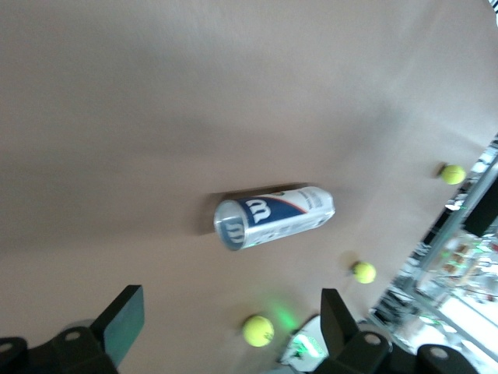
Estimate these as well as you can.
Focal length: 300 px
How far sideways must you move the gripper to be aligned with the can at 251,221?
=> Right: 1.0 centimeters
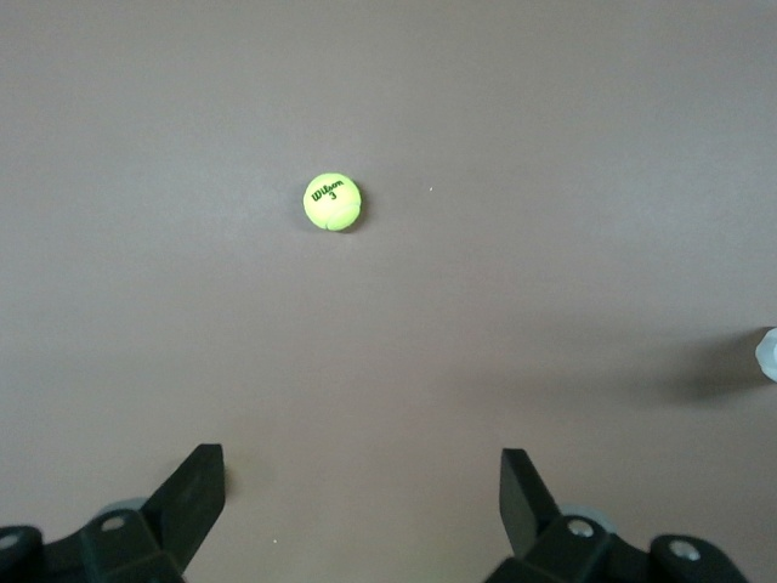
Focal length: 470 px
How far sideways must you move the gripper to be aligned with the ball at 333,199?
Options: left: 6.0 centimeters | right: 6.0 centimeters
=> left: 6.0 centimeters
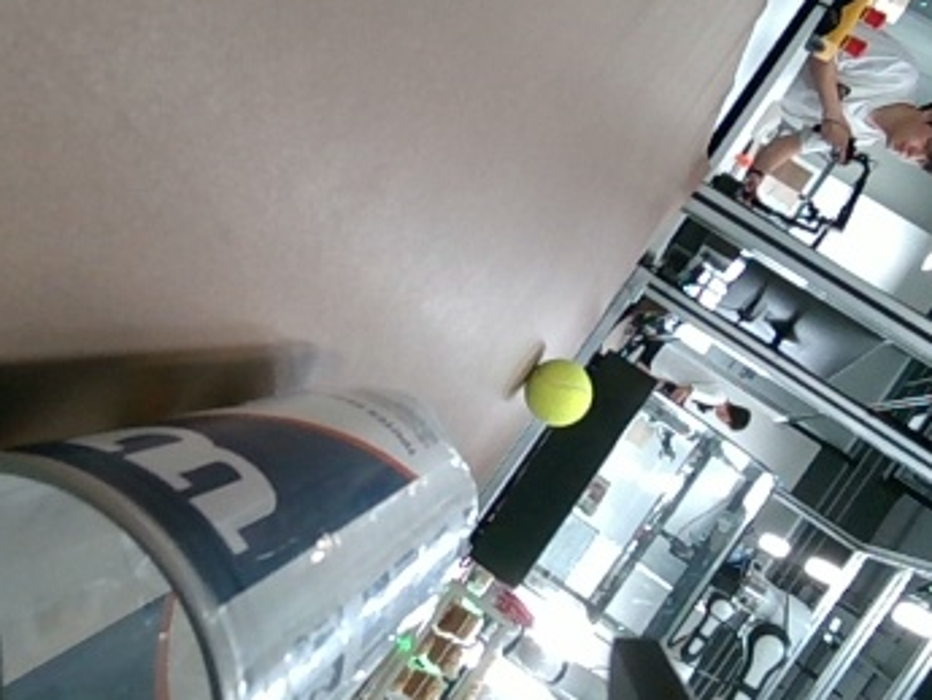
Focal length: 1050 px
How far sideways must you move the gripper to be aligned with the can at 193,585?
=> Left: 1.5 centimeters
